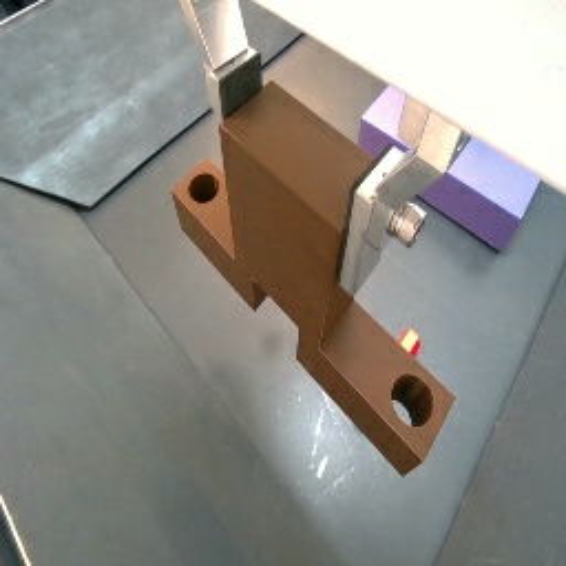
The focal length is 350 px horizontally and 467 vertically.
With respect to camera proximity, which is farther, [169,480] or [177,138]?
[177,138]

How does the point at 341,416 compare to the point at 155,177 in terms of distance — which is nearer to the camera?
the point at 341,416

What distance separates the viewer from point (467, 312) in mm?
424

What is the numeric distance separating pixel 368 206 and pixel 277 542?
0.855ft

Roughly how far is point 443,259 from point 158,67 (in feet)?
1.60

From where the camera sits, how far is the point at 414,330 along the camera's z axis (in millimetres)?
416

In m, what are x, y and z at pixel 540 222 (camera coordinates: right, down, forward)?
(0.370, -0.064, 0.478)

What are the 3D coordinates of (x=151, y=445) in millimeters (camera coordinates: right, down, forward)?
(-107, 104, 293)

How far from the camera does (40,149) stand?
0.48 m

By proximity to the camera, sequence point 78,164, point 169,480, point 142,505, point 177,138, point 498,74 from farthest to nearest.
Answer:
point 177,138 → point 78,164 → point 169,480 → point 142,505 → point 498,74

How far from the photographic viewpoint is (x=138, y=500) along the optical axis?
255 mm

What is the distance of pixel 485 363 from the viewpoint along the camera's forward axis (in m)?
0.40

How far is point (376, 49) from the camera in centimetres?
7.4

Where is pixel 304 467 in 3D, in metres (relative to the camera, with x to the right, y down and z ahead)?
(0.028, 0.144, 0.356)

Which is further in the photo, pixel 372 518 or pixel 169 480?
pixel 372 518

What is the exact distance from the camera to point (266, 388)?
1.288 feet

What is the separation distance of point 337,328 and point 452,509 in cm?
25.7

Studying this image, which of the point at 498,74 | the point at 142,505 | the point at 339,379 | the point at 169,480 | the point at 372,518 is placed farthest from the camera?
the point at 372,518

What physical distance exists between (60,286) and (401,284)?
0.40 m

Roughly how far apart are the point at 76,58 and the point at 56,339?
34.6 cm

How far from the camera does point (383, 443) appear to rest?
0.18 meters

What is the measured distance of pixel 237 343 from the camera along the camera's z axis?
1.367 ft

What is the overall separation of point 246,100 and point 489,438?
1.204 ft
